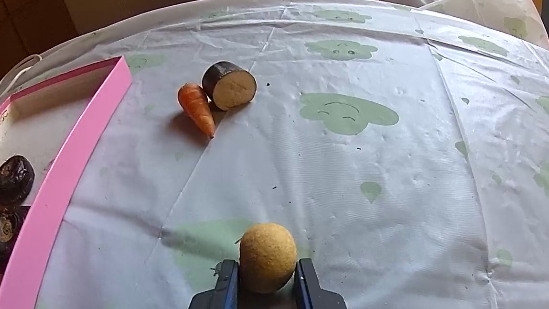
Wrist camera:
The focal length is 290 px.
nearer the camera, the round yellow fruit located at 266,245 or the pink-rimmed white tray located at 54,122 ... round yellow fruit
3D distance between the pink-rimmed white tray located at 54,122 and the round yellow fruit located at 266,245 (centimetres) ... 26
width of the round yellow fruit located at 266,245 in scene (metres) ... 0.02
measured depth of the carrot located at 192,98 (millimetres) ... 195
